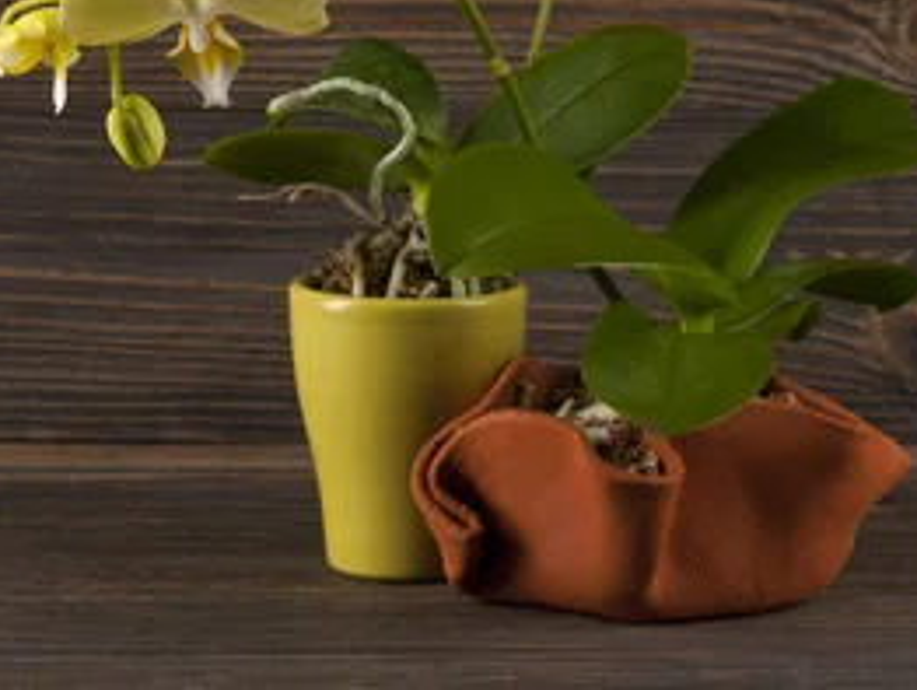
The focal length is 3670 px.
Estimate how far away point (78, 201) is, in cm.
147.2
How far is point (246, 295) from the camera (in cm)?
147.6
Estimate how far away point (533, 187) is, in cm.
115.7
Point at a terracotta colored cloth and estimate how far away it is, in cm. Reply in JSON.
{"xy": [652, 527], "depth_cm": 116.0}
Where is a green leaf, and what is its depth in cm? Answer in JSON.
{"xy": [551, 225], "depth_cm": 114.1}
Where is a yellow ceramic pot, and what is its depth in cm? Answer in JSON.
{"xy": [390, 408], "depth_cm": 121.3}
